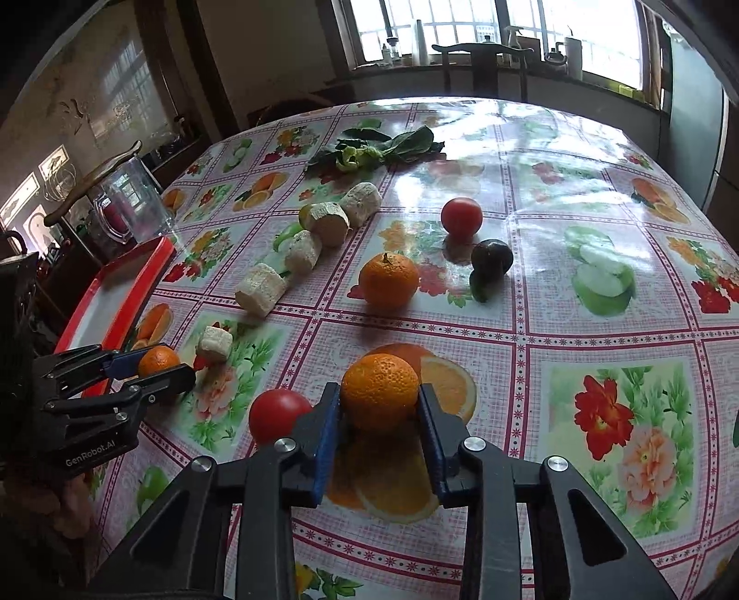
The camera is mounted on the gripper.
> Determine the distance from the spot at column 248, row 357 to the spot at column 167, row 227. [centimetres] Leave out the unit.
37.6
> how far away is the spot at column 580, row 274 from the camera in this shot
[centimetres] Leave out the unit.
15.2
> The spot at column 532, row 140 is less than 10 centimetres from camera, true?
no
